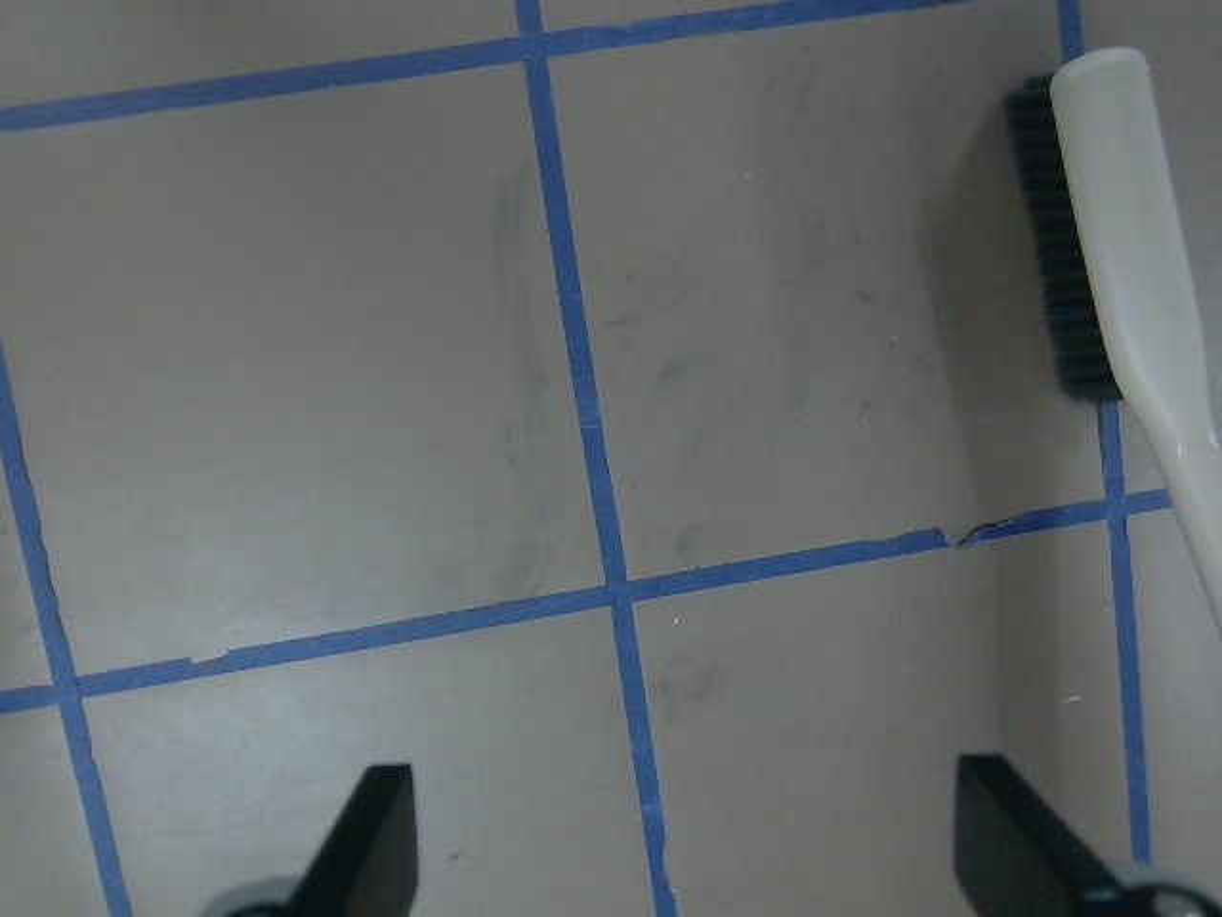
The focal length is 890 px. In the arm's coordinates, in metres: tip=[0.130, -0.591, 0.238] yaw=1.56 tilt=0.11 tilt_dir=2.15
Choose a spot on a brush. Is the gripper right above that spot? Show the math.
Brush: pixel (1117, 249)
Where the gripper would land: (600, 568)
Offset right in the picture ≈ 0.204 m
Offset up in the picture ≈ 0.128 m
Picture right, in the arm's axes = (cos(yaw), sin(yaw)) = (cos(1.56), sin(1.56)) = (0.011, 1.000)
Picture up, in the arm's axes = (-sin(yaw), cos(yaw)) = (-1.000, 0.011)
Move = offset right · picture right + offset up · picture up = 0.204 · (0.011, 1.000) + 0.128 · (-1.000, 0.011) = (-0.126, 0.205) m
Target = tip + move = (0.130, -0.591) + (-0.126, 0.205) = (0.004, -0.386) m
Distance to move = √((-0.126)² + 0.205²) = 0.241 m
Lined up (within 0.02 m)? 0.241 ≥ 0.02, so no
